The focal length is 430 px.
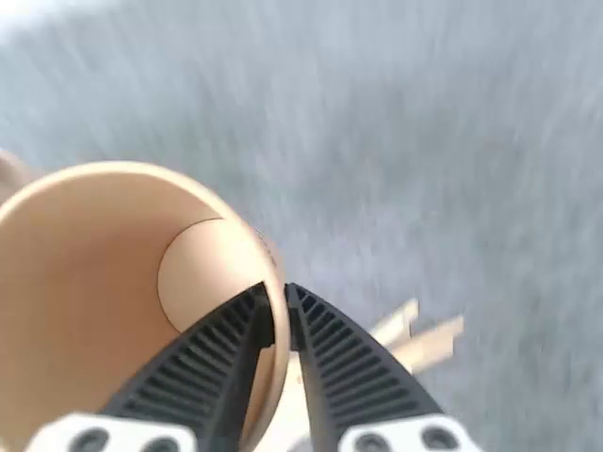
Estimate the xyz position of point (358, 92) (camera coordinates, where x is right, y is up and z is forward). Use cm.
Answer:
(4.7, 10.1, 32.9)

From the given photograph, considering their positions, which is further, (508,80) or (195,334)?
(508,80)

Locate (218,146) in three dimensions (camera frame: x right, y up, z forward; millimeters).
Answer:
(-64, 62, 345)

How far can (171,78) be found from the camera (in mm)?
366

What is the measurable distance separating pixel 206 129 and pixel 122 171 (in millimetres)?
233

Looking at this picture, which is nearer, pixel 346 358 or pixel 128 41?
pixel 346 358

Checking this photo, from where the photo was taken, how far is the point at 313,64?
342mm

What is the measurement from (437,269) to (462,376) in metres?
0.069

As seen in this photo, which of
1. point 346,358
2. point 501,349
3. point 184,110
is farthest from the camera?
point 184,110

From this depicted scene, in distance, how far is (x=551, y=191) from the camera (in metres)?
0.288

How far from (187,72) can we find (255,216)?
0.142 m

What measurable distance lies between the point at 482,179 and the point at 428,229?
2.02 inches

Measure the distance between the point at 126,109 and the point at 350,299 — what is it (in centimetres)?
24.8

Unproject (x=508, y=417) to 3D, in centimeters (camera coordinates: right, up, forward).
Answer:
(13.0, -12.0, 26.5)

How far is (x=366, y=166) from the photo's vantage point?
1.039ft

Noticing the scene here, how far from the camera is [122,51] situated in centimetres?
37.9

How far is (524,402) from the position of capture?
26.5 cm

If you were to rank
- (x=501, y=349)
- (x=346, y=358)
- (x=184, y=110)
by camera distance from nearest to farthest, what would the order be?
1. (x=346, y=358)
2. (x=501, y=349)
3. (x=184, y=110)

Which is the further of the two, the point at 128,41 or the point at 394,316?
the point at 128,41

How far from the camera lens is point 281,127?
337mm

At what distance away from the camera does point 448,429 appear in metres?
0.073

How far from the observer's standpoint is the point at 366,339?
0.104 metres

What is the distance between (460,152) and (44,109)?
1.168ft
